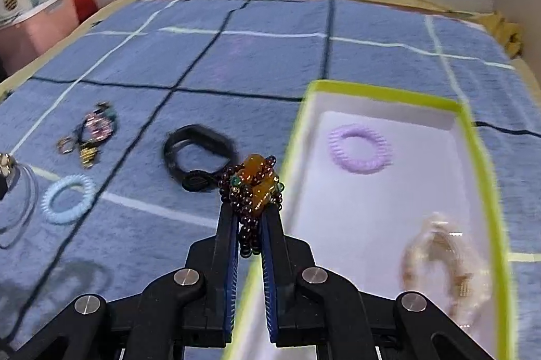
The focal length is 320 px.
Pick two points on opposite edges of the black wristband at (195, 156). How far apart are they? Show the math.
Actual size ≈ 5.3 cm
Edges: (176, 180), (216, 132)
Size in the image = √((216 - 176)² + (180 - 132)²) = 62 px
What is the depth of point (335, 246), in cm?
19.6
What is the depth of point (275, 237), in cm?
9.5
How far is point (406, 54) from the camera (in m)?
0.382
